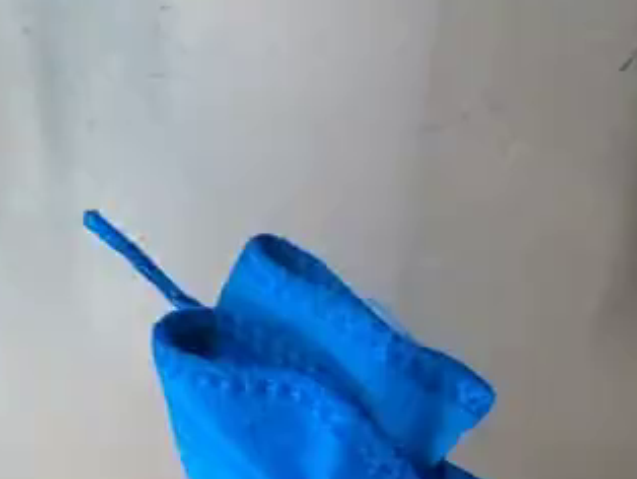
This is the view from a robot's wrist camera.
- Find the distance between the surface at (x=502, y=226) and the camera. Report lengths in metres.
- 0.345 meters.
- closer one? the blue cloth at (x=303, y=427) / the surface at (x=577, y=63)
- The blue cloth at (x=303, y=427).
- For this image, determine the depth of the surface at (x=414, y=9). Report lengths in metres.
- 0.319 meters.
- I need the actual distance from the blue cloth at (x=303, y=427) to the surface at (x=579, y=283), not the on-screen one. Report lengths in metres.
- 0.246 meters.
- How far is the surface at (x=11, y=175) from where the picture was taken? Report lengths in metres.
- 0.384 meters.
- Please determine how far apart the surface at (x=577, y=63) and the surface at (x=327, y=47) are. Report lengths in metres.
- 0.102 meters.
